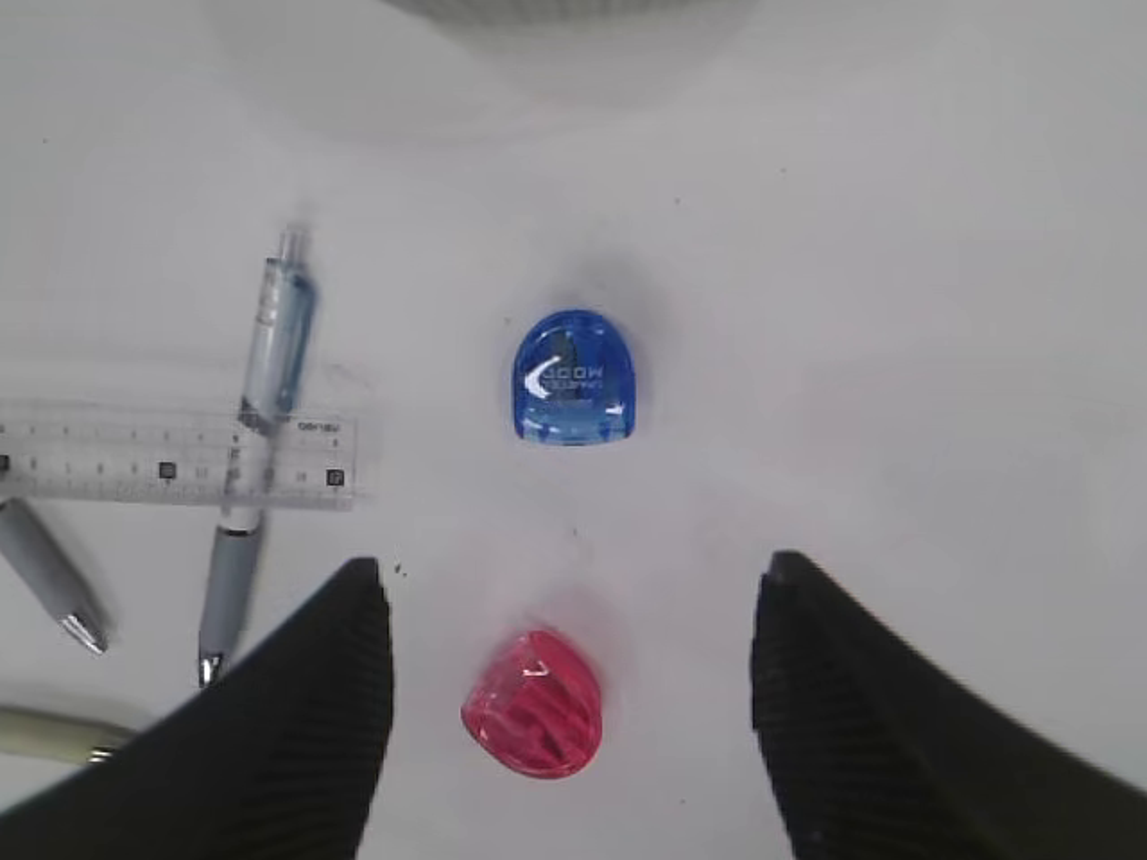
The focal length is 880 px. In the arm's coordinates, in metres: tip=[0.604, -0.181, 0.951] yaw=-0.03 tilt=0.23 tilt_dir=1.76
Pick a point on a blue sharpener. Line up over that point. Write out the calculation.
Blue sharpener: pixel (574, 378)
Where the gripper would land: (583, 389)
Error right in the image ≈ -0.002 m
Error up in the image ≈ 0.003 m
Image right, in the arm's axes = (cos(yaw), sin(yaw)) = (cos(-0.03), sin(-0.03)) = (1.000, -0.030)
Image up, in the arm's axes = (-sin(yaw), cos(yaw)) = (0.030, 1.000)
Move = error right × image right + error up × image up = -0.002 × (1.000, -0.030) + 0.003 × (0.030, 1.000) = (-0.002, 0.003) m
Target = tip + move = (0.604, -0.181) + (-0.002, 0.003) = (0.602, -0.178) m
Distance to move = √((-0.002)² + 0.003²) = 0.004 m
Lined up to begin with (within 0.02 m)? 0.004 < 0.02, so yes
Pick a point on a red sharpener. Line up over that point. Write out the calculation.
Red sharpener: pixel (536, 701)
Where the gripper would land: (583, 389)
Error right in the image ≈ -0.013 m
Error up in the image ≈ -0.096 m
Image right, in the arm's axes = (cos(yaw), sin(yaw)) = (cos(-0.03), sin(-0.03)) = (1.000, -0.030)
Image up, in the arm's axes = (-sin(yaw), cos(yaw)) = (0.030, 1.000)
Move = error right × image right + error up × image up = -0.013 × (1.000, -0.030) + (-0.096) × (0.030, 1.000) = (-0.016, -0.096) m
Target = tip + move = (0.604, -0.181) + (-0.016, -0.096) = (0.588, -0.277) m
Distance to move = √((-0.016)² + (-0.096)²) = 0.097 m
Lined up to begin with (within 0.02 m)? 0.097 ≥ 0.02, so no
